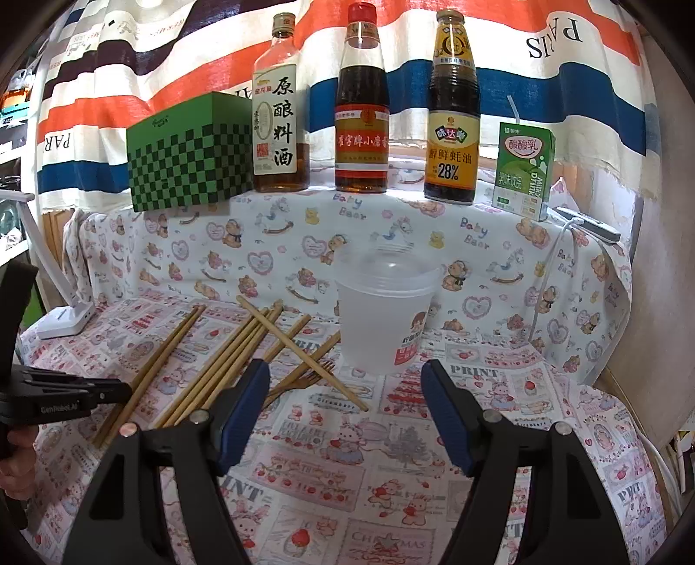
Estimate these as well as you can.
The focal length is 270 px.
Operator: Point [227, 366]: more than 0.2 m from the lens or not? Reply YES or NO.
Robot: YES
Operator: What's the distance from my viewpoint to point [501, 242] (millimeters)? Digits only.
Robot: 240
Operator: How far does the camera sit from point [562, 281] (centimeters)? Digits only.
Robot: 24.0
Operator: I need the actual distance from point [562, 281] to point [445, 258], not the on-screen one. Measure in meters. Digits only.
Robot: 0.157
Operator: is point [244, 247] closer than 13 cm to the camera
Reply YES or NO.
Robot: NO
